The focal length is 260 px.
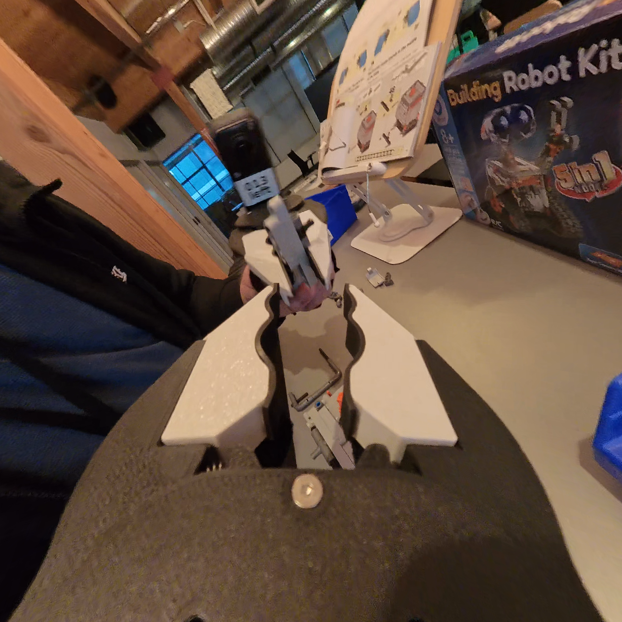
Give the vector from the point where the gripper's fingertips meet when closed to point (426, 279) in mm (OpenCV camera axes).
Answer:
(190, -36, 276)

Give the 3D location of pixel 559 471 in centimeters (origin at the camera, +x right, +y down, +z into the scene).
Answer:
(18.9, 12.1, 19.8)

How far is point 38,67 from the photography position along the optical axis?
3049 millimetres

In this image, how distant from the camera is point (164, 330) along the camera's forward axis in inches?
14.09

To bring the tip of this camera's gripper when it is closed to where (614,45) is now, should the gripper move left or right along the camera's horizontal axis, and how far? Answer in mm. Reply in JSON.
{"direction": "right", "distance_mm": 194}

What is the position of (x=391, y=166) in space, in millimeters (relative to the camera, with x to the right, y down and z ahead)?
(123, -221, 399)

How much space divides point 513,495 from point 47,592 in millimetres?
83

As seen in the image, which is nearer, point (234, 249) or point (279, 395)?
point (234, 249)

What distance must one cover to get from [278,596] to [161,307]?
0.40 metres

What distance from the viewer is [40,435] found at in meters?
0.21

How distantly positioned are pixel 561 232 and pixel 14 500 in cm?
55.1

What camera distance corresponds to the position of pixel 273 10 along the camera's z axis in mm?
3788

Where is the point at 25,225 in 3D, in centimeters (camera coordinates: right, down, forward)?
(-28.4, -8.5, 26.0)

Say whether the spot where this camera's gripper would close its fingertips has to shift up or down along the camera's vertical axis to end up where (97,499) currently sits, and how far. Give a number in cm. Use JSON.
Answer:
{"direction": "down", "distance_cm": 5.2}

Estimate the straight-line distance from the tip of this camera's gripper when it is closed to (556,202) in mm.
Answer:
307

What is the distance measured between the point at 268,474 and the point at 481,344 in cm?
32.2

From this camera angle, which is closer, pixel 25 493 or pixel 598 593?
pixel 598 593

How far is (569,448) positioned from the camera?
0.20 m

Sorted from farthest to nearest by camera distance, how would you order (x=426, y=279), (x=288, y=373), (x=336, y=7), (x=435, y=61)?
(x=336, y=7)
(x=288, y=373)
(x=426, y=279)
(x=435, y=61)

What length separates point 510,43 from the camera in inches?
9.60

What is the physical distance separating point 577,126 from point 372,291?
315mm

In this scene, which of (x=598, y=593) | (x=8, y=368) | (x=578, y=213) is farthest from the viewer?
(x=578, y=213)

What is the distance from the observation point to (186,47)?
12.990 ft

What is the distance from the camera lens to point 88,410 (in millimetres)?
246

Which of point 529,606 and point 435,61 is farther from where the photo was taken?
point 435,61

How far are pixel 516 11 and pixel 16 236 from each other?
8.506 ft

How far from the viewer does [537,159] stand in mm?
266
